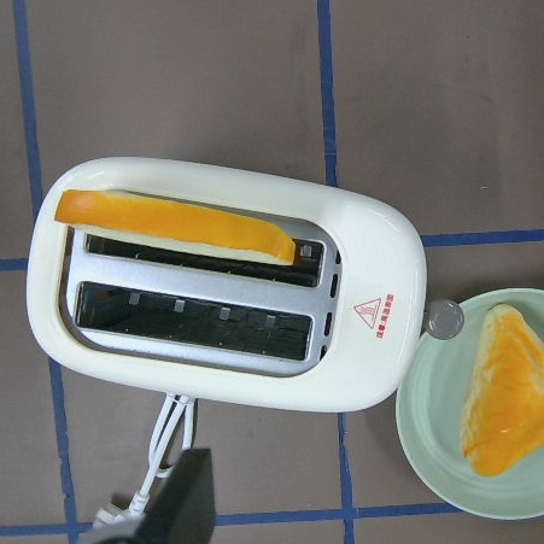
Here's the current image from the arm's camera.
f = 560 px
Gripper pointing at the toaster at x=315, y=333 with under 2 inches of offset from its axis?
Yep.
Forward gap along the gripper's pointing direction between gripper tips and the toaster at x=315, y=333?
Around 0.155 metres.
